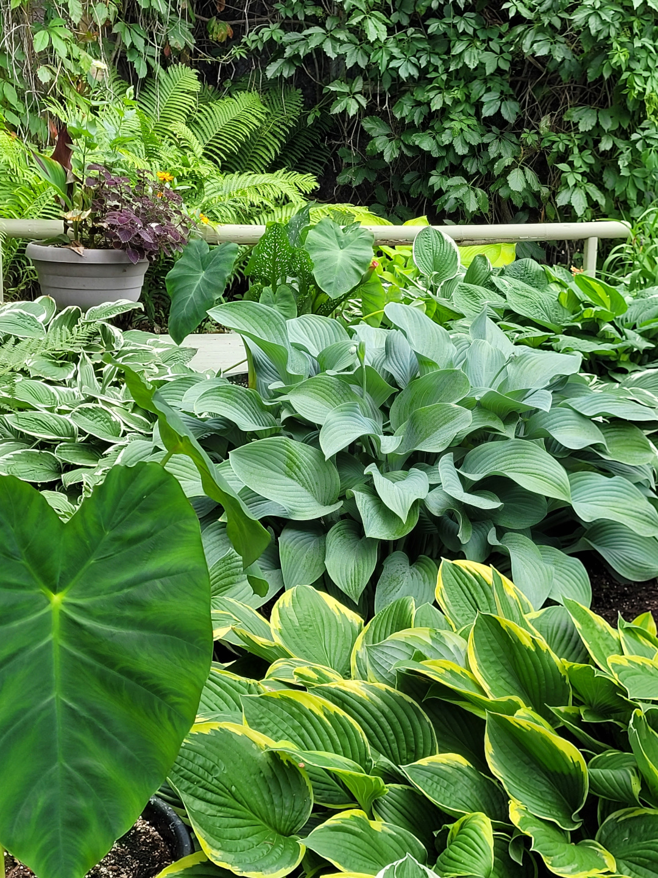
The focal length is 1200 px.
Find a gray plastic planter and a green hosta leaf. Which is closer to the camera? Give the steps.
Gray plastic planter: at (86, 275), depth ≈ 390.6 cm
Green hosta leaf: at (384, 719), depth ≈ 201.7 cm
Depths: 201.7 < 390.6
Answer: green hosta leaf
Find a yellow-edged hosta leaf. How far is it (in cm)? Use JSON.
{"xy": [537, 767], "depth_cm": 195.5}
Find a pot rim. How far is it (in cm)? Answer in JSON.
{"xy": [77, 257], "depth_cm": 383.4}
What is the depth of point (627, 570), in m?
2.85
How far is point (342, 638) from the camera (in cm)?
226.3
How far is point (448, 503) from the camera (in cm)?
274.9
